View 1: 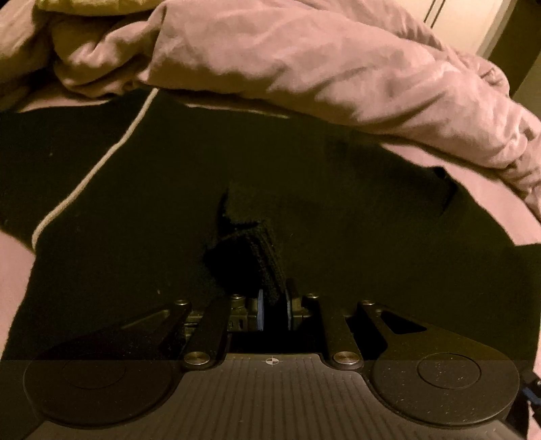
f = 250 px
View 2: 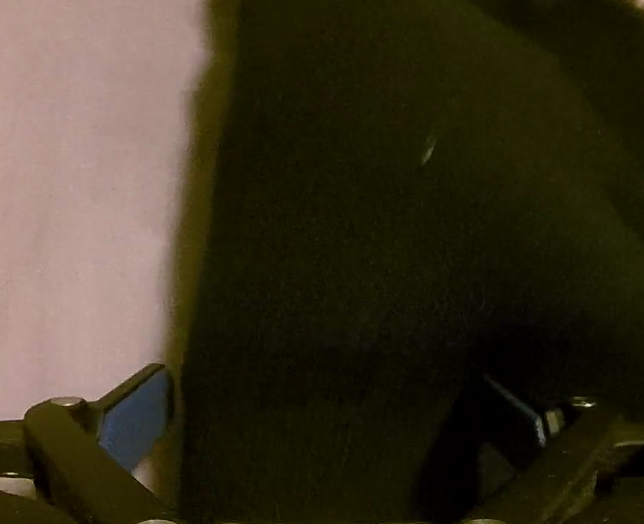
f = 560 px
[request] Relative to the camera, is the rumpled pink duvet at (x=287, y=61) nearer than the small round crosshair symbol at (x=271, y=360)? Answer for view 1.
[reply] no
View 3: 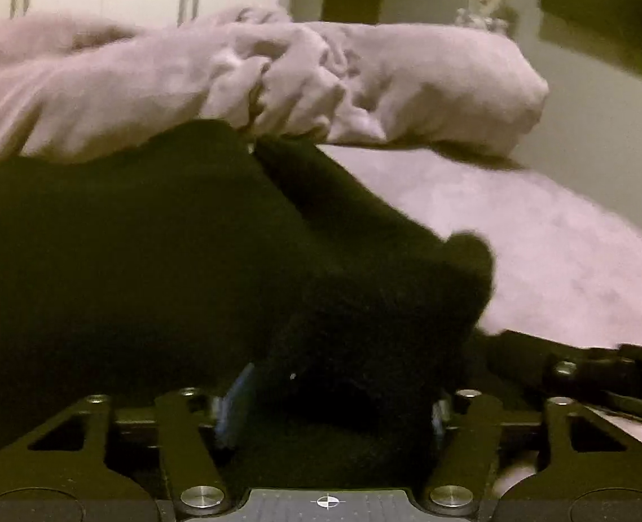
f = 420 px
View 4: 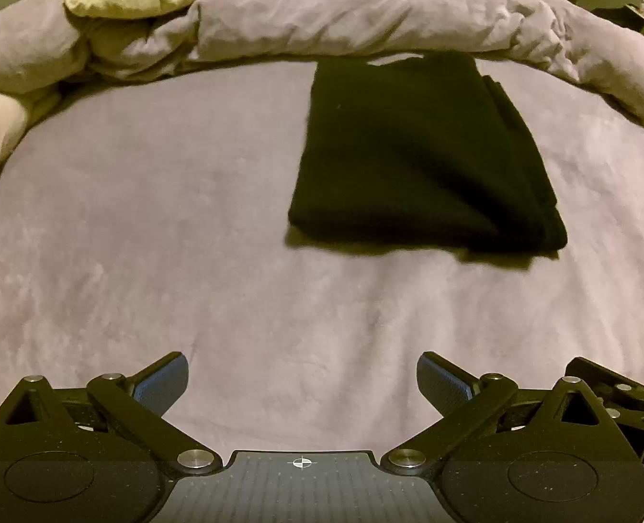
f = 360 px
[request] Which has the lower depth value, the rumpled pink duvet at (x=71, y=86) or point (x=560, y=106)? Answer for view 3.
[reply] the rumpled pink duvet at (x=71, y=86)
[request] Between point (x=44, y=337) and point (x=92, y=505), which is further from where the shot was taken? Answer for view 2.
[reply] point (x=44, y=337)
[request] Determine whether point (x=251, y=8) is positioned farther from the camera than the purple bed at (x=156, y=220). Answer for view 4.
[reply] yes
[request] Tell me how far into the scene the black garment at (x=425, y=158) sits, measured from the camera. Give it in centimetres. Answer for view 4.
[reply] 32.5cm
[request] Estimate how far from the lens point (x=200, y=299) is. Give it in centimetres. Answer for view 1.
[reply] 15.4cm
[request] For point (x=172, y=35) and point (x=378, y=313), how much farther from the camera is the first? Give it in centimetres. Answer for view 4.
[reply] 19.2cm
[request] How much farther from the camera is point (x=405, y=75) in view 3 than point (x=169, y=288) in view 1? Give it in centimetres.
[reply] 35.3cm
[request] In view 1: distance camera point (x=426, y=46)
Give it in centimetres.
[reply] 41.9cm
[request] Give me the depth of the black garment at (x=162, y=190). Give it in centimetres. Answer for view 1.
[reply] 18.7cm
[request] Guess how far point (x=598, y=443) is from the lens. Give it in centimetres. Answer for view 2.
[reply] 8.2cm
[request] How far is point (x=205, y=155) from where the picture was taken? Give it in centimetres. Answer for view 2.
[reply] 21.5cm
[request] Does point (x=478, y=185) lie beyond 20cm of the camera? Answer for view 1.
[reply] yes
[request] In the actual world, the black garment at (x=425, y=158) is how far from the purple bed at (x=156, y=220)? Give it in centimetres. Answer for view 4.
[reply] 28.4cm
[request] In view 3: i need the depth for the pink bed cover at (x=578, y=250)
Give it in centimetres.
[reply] 38.9cm
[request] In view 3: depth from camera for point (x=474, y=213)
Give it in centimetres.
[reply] 41.7cm
